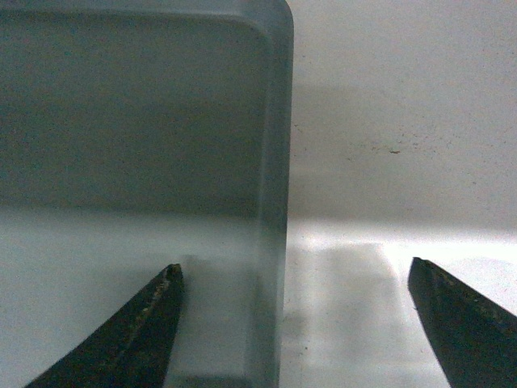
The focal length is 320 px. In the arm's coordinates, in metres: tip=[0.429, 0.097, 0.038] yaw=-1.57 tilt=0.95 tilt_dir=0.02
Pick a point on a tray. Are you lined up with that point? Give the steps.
Tray: at (137, 121)
Going straight down, the gripper lands at: (291, 279)
Gap right in the picture ≈ -0.064 m
Gap up in the picture ≈ 0.064 m
Picture right, in the arm's axes = (cos(yaw), sin(yaw)) = (cos(-1.57), sin(-1.57)) = (0.001, -1.000)
Picture up, in the arm's axes = (-sin(yaw), cos(yaw)) = (1.000, 0.001)
Move = gap right * picture right + gap up * picture up = -0.064 * (0.001, -1.000) + 0.064 * (1.000, 0.001) = (0.064, 0.064) m
Target = tip + move = (0.429, 0.097) + (0.064, 0.064) = (0.493, 0.161) m
Length of the move = sqrt(0.064^2 + 0.064^2) = 0.091 m
Lined up (within 0.02 m)? 0.091 >= 0.02, so no
